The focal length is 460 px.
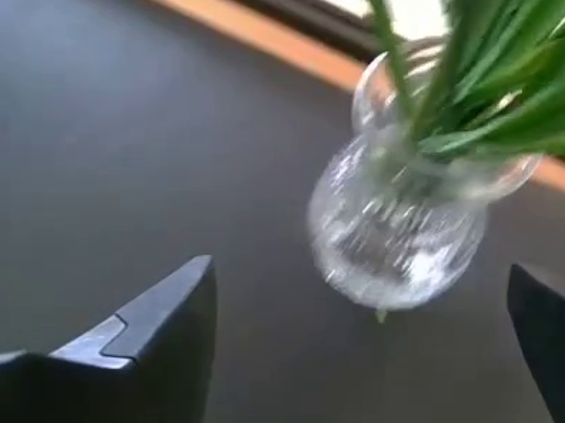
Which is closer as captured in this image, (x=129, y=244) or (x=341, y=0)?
(x=129, y=244)

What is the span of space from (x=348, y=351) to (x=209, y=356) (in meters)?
0.153

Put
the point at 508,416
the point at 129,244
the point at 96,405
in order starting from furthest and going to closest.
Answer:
1. the point at 129,244
2. the point at 508,416
3. the point at 96,405

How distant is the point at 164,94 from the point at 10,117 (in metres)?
0.083

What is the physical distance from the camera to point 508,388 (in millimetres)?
217

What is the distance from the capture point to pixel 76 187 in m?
0.262

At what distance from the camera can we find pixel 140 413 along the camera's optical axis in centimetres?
6.4

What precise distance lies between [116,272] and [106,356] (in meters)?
0.188

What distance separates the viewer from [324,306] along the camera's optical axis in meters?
0.235

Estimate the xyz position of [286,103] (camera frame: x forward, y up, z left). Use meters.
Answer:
(0.276, 0.064, -0.003)

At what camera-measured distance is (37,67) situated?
0.948ft

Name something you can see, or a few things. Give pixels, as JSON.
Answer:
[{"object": "clear vase", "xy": [410, 207]}]

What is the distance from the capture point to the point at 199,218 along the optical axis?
0.832ft

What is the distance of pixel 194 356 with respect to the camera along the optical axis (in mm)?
83

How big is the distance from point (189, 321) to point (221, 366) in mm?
157

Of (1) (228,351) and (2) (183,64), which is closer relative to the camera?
(1) (228,351)

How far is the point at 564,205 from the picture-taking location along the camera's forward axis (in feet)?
0.809

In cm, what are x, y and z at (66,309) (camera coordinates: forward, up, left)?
(24.0, -4.7, 10.3)
